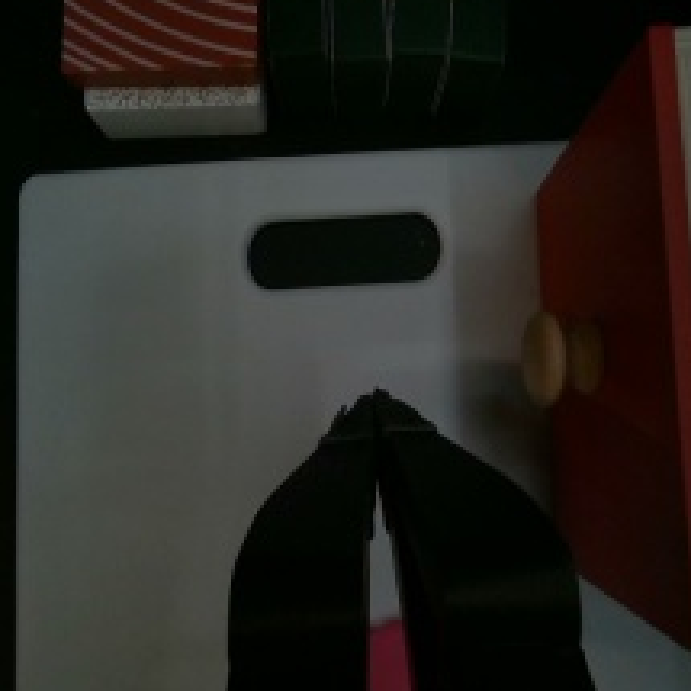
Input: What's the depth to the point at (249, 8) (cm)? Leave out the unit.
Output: 23
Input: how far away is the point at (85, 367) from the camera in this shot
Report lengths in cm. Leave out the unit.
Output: 25
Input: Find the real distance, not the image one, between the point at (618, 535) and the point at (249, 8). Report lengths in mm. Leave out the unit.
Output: 220
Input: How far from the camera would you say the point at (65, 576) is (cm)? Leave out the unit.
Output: 24
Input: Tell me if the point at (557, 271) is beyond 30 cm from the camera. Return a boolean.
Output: False
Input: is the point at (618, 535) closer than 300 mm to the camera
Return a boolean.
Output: True
